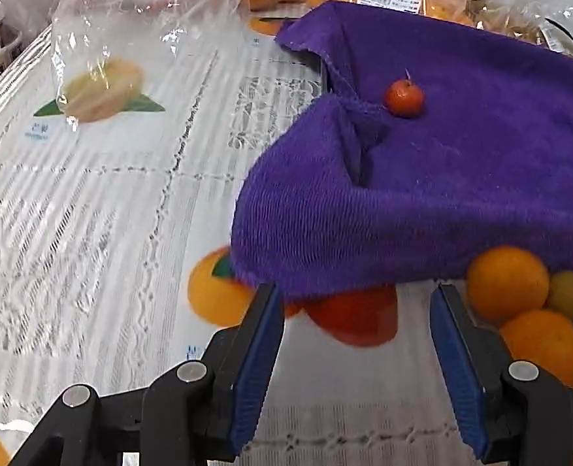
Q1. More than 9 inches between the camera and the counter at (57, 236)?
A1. No

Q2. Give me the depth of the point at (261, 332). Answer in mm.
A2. Approx. 97 millimetres

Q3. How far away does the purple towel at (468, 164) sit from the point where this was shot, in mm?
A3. Approx. 209 millimetres

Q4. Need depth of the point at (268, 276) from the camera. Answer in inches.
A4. Approx. 6.0 inches

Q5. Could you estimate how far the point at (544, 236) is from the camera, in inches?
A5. Approx. 5.8 inches

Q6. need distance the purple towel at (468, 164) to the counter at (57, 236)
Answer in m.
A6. Approx. 0.218 metres

